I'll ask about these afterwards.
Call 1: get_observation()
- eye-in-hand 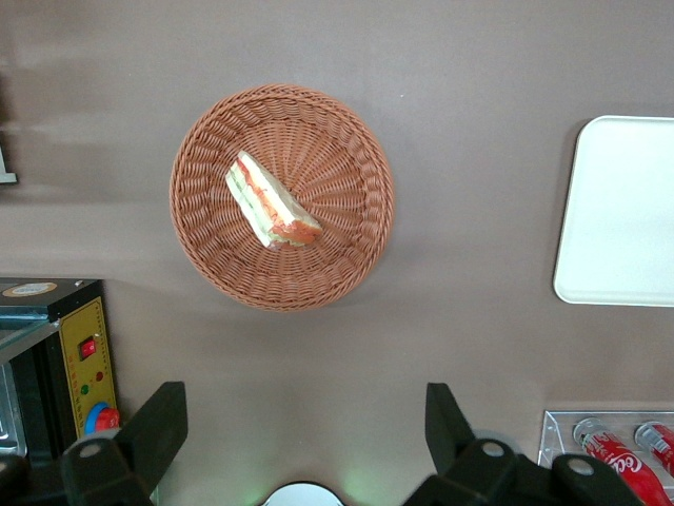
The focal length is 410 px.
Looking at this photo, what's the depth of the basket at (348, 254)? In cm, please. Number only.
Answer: 57.8
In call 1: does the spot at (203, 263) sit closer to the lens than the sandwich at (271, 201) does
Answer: Nope.
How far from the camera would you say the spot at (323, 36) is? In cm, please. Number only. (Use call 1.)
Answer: 53.1
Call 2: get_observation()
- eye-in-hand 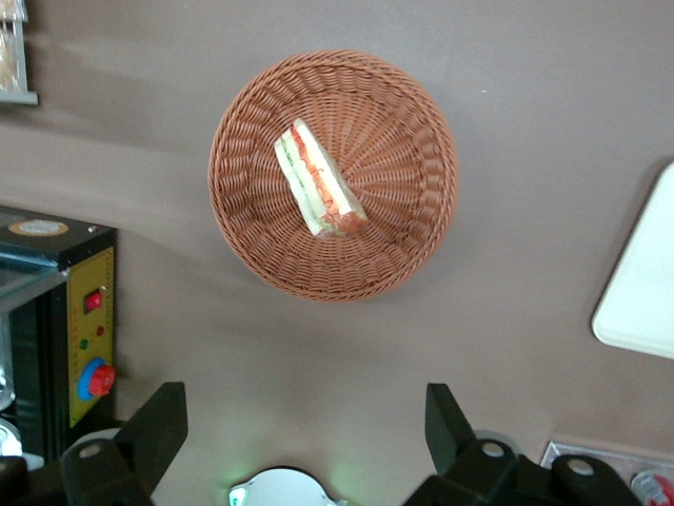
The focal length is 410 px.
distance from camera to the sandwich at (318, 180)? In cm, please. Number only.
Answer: 43.5
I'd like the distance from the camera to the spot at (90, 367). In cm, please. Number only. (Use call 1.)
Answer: 58.1
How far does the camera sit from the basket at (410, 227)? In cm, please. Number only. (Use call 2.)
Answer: 52.6
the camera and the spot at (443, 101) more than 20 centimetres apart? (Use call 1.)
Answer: Yep.
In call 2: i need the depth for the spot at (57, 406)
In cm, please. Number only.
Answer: 51.5
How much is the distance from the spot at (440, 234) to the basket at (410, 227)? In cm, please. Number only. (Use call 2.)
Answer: 4.9
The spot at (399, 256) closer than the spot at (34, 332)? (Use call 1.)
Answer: Nope.
